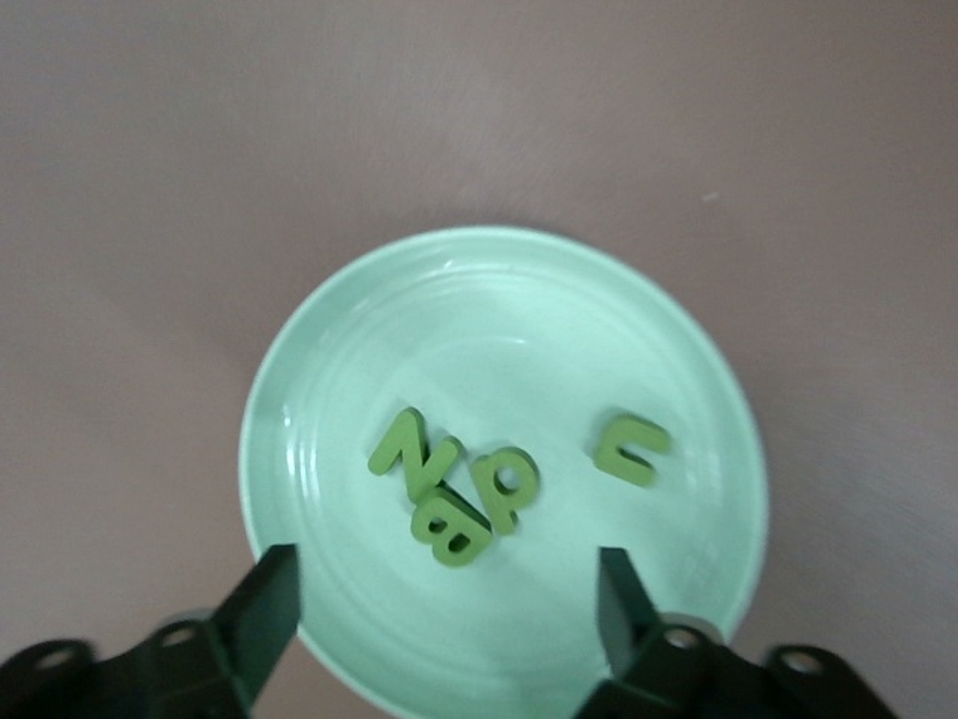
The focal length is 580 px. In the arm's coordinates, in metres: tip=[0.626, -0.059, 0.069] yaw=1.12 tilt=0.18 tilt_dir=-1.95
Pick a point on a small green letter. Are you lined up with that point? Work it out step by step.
Small green letter: pixel (500, 501)
Going straight down, the gripper lands at: (490, 502)
Gap right in the picture ≈ 0.004 m
Gap up in the picture ≈ 0.000 m
Picture right, in the arm's axes = (cos(yaw), sin(yaw)) = (cos(1.12), sin(1.12)) = (0.436, 0.900)
Picture up, in the arm's axes = (-sin(yaw), cos(yaw)) = (-0.900, 0.436)
Move = gap right × picture right + gap up × picture up = 0.004 × (0.436, 0.900) + 0.000 × (-0.900, 0.436) = (0.002, 0.004) m
New position = tip + move = (0.626, -0.059) + (0.002, 0.004) = (0.628, -0.055) m
Length of the move = √(0.002² + 0.004²) = 0.004 m
Lined up (within 0.02 m)? 0.004 < 0.02, so yes
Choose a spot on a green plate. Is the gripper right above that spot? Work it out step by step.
Green plate: pixel (520, 337)
Going straight down, the gripper lands at: (490, 502)
Gap right in the picture ≈ 0.012 m
Gap up in the picture ≈ 0.066 m
Picture right, in the arm's axes = (cos(yaw), sin(yaw)) = (cos(1.12), sin(1.12)) = (0.436, 0.900)
Picture up, in the arm's axes = (-sin(yaw), cos(yaw)) = (-0.900, 0.436)
Move = gap right × picture right + gap up × picture up = 0.012 × (0.436, 0.900) + 0.066 × (-0.900, 0.436) = (-0.054, 0.040) m
New position = tip + move = (0.626, -0.059) + (-0.054, 0.040) = (0.572, -0.019) m
Length of the move = √((-0.054)² + 0.040²) = 0.067 m
Lined up (within 0.02 m)? 0.067 ≥ 0.02, so no
